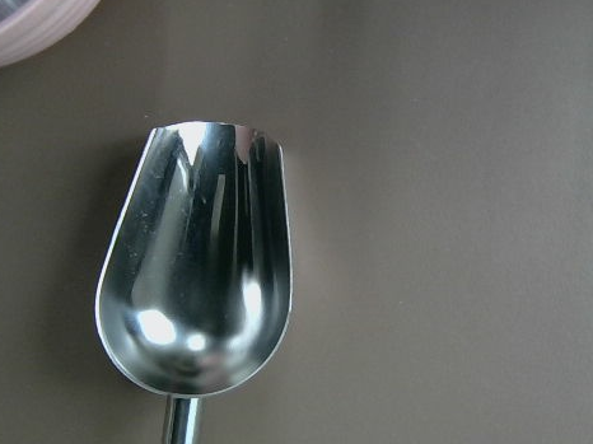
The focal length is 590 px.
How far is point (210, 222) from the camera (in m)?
0.32
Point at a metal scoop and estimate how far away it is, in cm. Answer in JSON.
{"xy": [196, 271], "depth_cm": 31.5}
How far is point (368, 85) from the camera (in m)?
0.33
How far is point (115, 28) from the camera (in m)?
0.33
